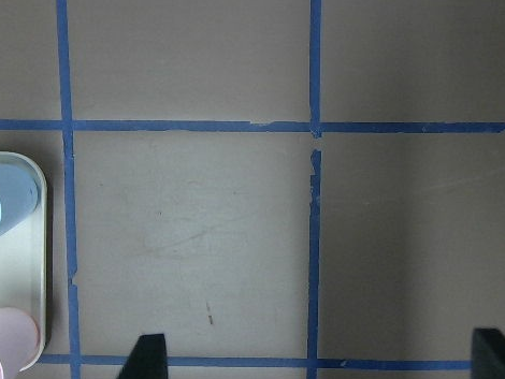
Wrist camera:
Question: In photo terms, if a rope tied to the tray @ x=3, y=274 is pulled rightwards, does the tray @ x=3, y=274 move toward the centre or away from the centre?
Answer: toward the centre

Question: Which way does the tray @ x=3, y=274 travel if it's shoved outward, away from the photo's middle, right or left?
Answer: left

